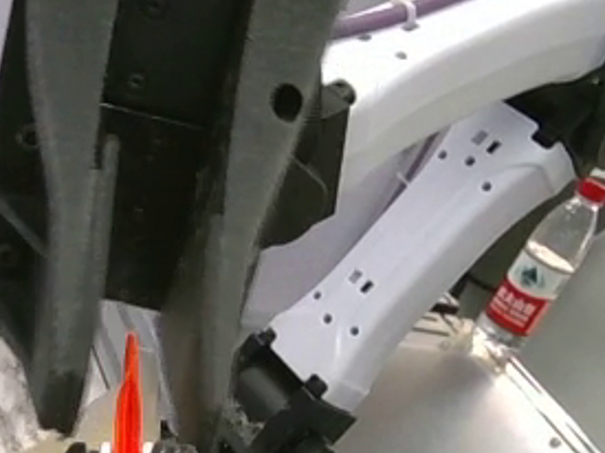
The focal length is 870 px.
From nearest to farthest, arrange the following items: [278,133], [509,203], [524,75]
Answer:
1. [278,133]
2. [524,75]
3. [509,203]

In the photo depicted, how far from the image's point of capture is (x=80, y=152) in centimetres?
16.9

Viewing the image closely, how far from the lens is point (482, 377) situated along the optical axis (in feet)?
3.359

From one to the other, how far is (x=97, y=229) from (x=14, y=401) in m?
0.490

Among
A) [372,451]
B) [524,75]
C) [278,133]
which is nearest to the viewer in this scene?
[278,133]

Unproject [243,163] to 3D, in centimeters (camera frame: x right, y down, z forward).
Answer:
(-1.3, -1.3, 18.4)

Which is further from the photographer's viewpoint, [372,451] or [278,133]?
[372,451]

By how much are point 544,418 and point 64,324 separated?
0.926 meters

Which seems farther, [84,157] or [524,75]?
[524,75]

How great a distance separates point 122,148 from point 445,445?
0.698 m

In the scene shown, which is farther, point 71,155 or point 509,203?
point 509,203

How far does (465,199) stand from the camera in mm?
513

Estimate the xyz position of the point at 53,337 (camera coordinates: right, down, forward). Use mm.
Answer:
(-44, 20, 149)

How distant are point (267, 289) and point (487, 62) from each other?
0.505 metres

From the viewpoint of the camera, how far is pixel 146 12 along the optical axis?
0.204m

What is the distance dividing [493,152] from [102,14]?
36.1 centimetres

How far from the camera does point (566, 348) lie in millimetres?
2671

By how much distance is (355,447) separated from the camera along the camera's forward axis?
30.06 inches

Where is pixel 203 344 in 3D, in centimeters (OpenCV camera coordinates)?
(-1.9, 2.2, 16.2)

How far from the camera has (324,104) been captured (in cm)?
35.3

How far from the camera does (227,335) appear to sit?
0.163m

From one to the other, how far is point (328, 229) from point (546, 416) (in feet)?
1.139

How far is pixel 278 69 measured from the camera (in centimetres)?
19.7
